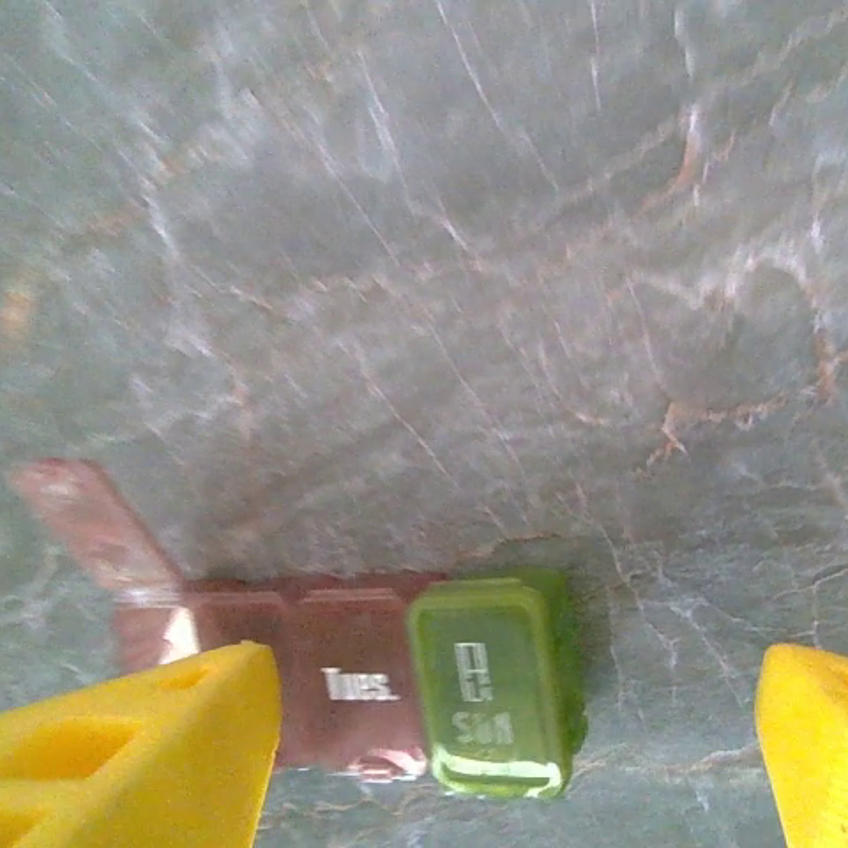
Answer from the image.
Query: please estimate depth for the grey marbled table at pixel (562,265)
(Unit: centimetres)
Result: About 14.5 centimetres.
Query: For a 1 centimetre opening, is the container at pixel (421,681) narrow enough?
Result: no
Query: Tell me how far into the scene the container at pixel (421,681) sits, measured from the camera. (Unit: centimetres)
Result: Approximately 13.6 centimetres.
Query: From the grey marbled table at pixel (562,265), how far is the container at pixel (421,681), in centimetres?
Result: Looks like 8.9 centimetres.
